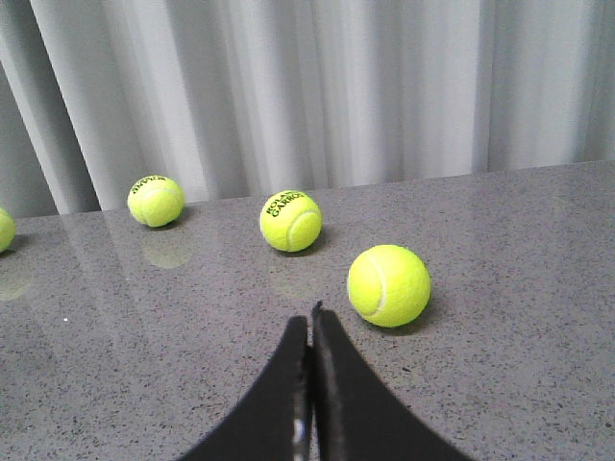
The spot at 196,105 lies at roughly 25.4 inches from the camera.
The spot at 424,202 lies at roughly 23.8 inches from the camera.
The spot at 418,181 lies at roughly 26.4 inches from the camera.
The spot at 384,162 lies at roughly 26.9 inches from the camera.
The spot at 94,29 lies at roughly 24.5 inches from the camera.
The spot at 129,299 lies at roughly 18.9 inches from the camera.
